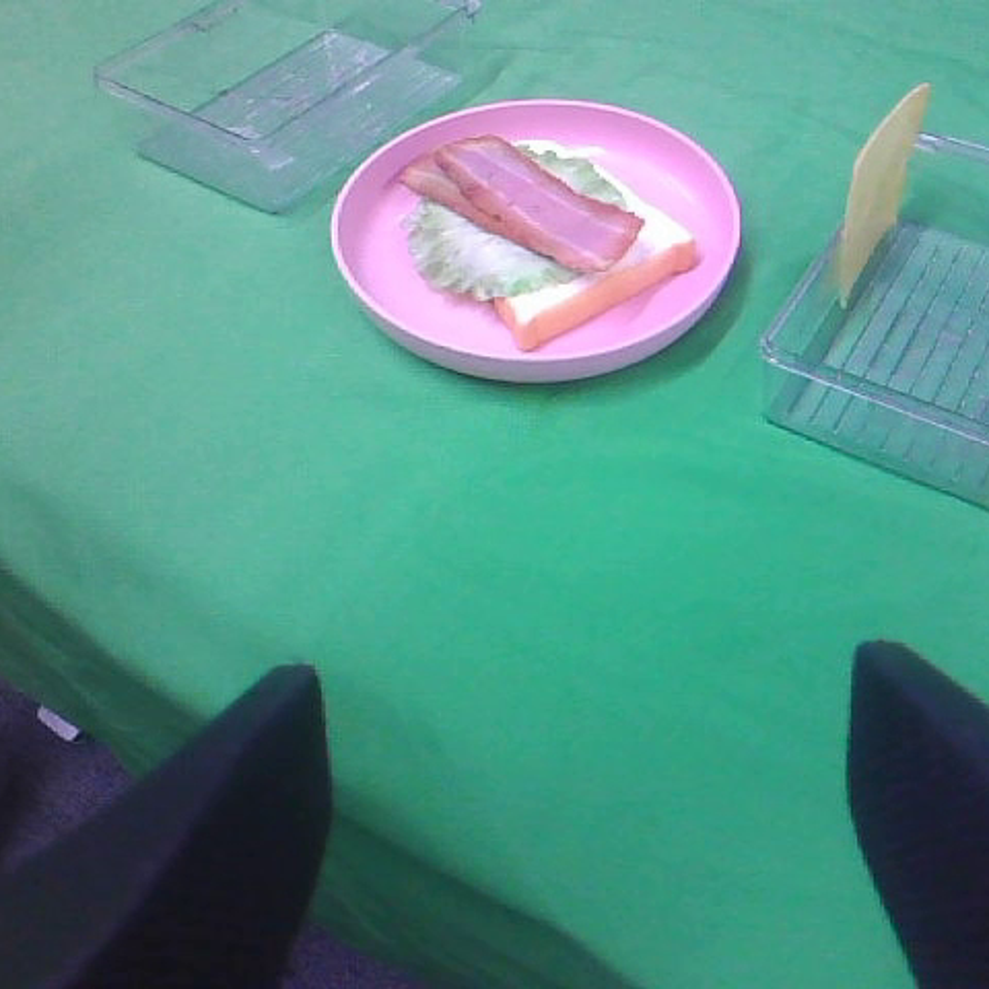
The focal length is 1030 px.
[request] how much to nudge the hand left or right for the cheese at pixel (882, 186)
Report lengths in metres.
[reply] 0.160 metres right, roughly.
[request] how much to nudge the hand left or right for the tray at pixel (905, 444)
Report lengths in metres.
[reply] 0.147 metres right, roughly.
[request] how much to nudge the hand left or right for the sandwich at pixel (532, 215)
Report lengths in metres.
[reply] 0.011 metres left, roughly.
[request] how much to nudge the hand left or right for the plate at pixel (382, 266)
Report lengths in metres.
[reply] 0.088 metres left, roughly.
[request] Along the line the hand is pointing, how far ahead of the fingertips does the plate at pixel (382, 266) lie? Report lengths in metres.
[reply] Roughly 0.422 metres.
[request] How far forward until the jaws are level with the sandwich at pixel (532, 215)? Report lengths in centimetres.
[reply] 41.8 centimetres forward.
